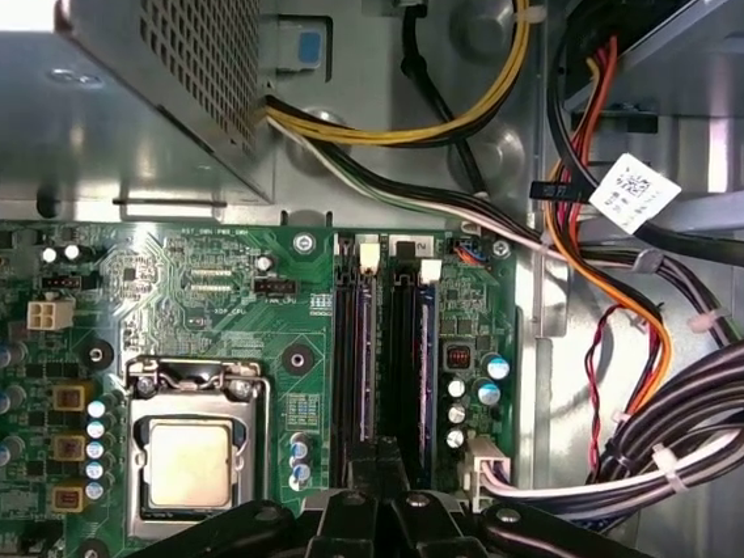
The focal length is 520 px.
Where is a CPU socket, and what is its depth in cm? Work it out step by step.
Pixel: (194, 431)
Edges: (129, 447), (267, 447)
Apparent span = 267 − 129 = 138 px
Real span ≈ 5.0 cm
Distance = focal length × real span ÷ apparent span = 520 × 5.0 ÷ 138 = 18.8 cm
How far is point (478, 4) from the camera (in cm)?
20.2
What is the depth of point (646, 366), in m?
0.189
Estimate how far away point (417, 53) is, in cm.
20.1
